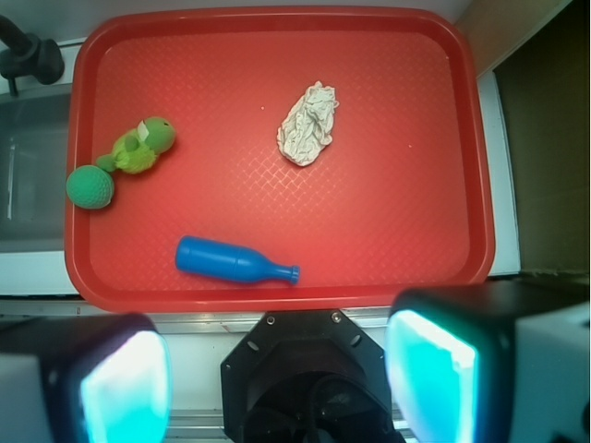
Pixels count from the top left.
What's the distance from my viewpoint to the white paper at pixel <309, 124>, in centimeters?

30.2 cm.

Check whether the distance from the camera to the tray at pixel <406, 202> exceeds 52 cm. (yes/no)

No.

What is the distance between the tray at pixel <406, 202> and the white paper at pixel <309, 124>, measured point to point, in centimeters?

12.5 cm.

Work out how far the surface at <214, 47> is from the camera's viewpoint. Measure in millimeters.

314 mm.

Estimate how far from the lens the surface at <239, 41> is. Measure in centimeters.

31.4 cm.

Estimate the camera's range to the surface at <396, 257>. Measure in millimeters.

299 mm.

